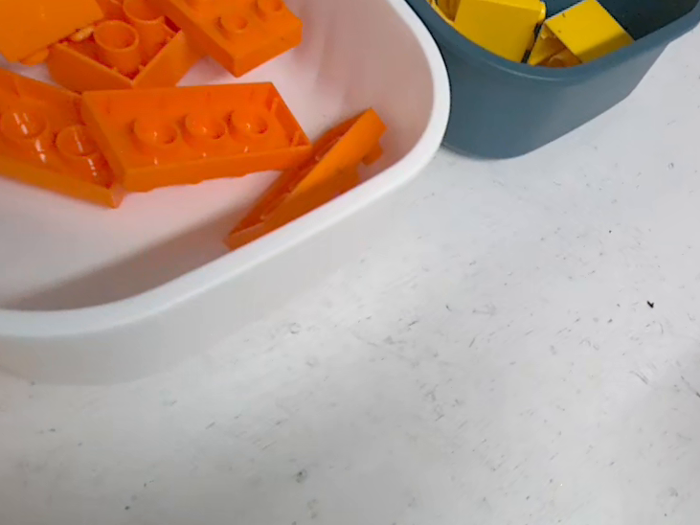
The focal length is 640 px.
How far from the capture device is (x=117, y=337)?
0.621 ft

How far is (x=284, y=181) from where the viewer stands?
0.269 meters

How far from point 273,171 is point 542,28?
137 mm

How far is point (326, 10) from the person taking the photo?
10.69 inches

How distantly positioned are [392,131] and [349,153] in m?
0.020

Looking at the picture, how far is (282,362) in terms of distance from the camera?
9.60 inches

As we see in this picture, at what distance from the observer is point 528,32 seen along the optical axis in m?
0.308

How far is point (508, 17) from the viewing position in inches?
11.90

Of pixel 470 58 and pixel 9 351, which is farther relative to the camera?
pixel 470 58

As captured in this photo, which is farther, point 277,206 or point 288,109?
point 288,109

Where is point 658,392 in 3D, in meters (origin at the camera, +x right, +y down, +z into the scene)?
(0.130, 0.051, 0.250)

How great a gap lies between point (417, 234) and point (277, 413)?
0.288 ft

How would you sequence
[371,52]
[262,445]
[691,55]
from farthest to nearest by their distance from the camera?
1. [691,55]
2. [371,52]
3. [262,445]

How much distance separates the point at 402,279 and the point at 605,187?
115 mm

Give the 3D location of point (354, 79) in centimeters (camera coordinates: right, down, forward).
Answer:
(0.6, -6.6, 27.5)

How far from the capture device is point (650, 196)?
301 millimetres

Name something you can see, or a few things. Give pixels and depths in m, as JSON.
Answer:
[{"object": "white tub", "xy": [210, 271], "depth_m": 0.183}]

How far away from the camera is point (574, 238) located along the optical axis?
0.930 feet
